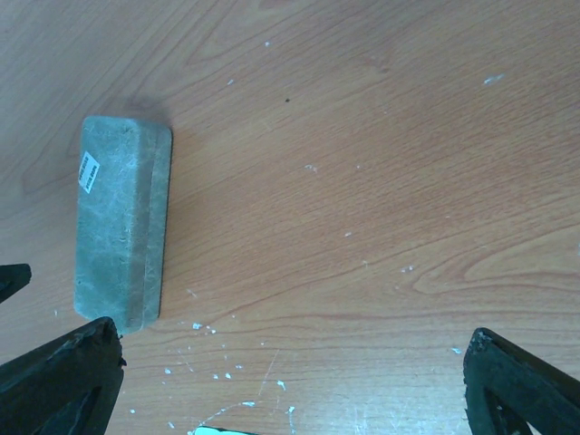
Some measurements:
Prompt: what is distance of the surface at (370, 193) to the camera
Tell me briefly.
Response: 20 centimetres from the camera.

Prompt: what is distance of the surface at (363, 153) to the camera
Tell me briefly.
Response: 20 centimetres from the camera.

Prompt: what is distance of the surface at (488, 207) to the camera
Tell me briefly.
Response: 17 centimetres from the camera.

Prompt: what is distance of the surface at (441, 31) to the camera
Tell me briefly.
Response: 18 centimetres from the camera.

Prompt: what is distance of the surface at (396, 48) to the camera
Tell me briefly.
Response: 19 centimetres from the camera.

